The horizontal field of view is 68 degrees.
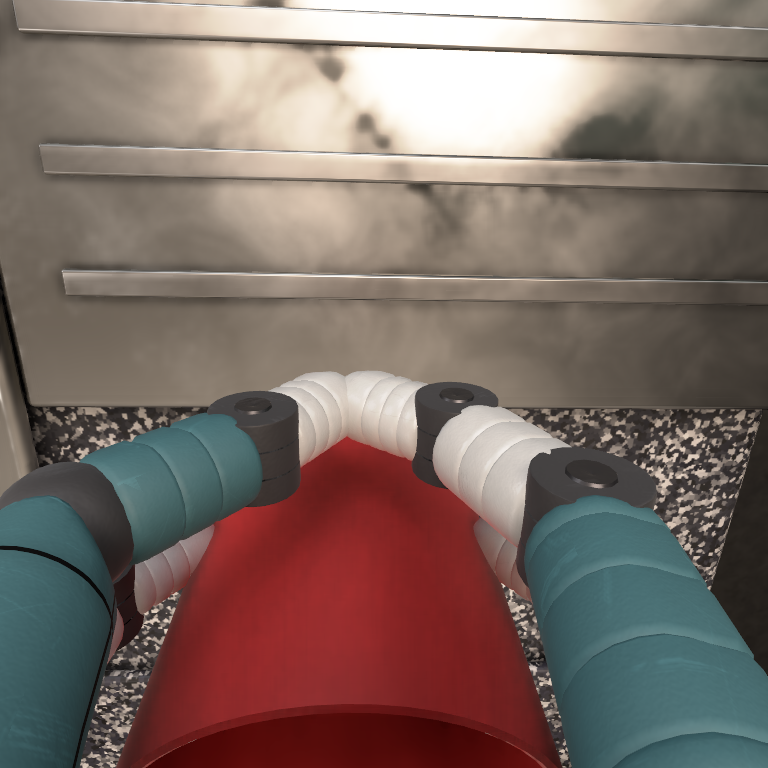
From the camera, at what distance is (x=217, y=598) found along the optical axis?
0.109 metres

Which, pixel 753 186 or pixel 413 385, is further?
pixel 753 186

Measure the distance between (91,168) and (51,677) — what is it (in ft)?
1.070

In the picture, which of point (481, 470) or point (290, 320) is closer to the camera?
point (481, 470)

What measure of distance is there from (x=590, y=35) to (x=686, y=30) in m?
0.052

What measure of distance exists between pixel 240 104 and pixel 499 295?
183 millimetres

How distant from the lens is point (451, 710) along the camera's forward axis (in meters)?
0.087

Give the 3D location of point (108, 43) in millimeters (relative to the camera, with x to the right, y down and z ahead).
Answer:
(-144, -178, 296)

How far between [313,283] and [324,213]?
0.135 ft

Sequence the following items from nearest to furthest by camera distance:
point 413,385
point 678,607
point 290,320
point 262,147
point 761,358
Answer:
point 678,607
point 413,385
point 262,147
point 290,320
point 761,358

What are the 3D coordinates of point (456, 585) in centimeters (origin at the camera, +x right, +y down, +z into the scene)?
(1.4, 4.0, 11.2)

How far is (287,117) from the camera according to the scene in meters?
0.313

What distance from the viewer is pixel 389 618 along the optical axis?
0.098m

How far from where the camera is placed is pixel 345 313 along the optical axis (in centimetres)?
35.5

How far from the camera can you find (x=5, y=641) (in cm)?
5.1

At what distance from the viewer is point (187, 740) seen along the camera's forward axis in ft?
0.281

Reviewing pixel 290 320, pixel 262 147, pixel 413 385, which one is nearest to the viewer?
pixel 413 385

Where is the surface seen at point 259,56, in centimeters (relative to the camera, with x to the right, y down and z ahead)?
(-6.6, -17.4, 30.2)

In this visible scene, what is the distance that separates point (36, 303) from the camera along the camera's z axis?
0.343 metres

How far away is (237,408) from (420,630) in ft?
0.165

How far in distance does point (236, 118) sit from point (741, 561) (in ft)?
5.972

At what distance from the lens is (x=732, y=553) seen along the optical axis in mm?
1598

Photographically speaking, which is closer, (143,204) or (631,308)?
(143,204)
